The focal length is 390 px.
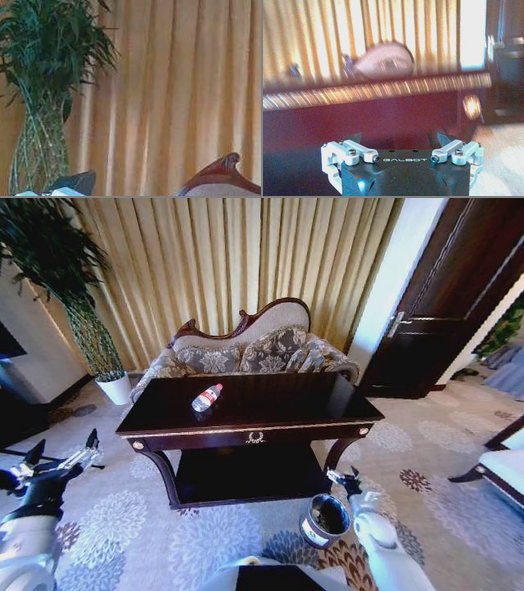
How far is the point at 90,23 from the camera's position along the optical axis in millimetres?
2219

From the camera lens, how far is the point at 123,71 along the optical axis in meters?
2.757

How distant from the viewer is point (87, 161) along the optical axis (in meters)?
2.770

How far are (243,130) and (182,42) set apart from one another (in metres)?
0.730

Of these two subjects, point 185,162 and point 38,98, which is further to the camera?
point 185,162

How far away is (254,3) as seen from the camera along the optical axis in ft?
8.290

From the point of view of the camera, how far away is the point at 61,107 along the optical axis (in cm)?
229.1

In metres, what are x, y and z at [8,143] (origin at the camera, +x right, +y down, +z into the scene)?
(-0.884, 0.332, 2.900)

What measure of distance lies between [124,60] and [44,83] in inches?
31.73

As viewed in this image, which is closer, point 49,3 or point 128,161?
point 49,3

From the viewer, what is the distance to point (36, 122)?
6.922 feet

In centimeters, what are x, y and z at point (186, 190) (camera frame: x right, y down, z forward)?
(29.7, 48.6, 201.1)

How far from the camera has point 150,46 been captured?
2713 millimetres

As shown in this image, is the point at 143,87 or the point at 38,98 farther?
the point at 143,87

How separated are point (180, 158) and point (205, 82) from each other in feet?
1.791

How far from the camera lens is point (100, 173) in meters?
2.612

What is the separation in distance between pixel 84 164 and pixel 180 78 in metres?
0.901

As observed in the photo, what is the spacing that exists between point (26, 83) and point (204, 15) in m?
1.280

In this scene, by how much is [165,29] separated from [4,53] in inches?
43.77

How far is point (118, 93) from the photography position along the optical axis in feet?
9.045

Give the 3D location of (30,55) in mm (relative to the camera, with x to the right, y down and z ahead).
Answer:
(-508, -222, 2021)
